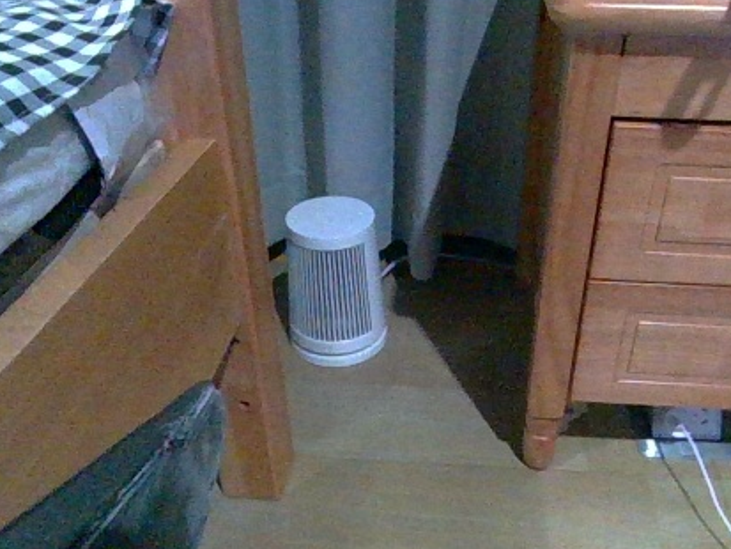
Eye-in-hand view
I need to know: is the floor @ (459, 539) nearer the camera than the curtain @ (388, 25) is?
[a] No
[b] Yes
b

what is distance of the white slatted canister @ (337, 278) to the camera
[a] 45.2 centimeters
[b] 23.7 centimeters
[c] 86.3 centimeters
c

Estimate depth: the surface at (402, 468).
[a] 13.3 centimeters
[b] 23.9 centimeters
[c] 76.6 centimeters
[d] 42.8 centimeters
c

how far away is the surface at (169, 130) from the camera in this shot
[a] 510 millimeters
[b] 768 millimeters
a

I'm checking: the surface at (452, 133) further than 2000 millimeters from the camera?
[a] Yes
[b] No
b

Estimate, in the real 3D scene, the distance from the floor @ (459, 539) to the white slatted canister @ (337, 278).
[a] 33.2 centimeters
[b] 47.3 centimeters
a

